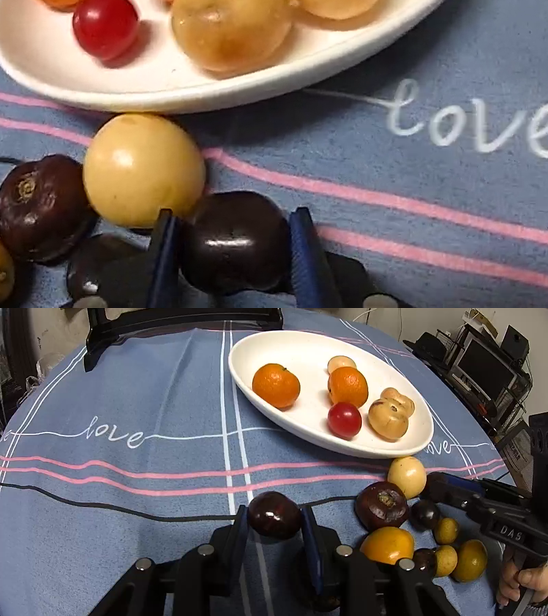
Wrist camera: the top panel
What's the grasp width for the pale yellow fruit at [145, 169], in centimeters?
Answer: 4.0
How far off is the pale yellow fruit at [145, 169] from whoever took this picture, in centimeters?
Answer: 12.9
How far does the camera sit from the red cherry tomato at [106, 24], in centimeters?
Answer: 17.8
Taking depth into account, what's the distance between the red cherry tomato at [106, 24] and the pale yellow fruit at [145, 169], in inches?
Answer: 3.0
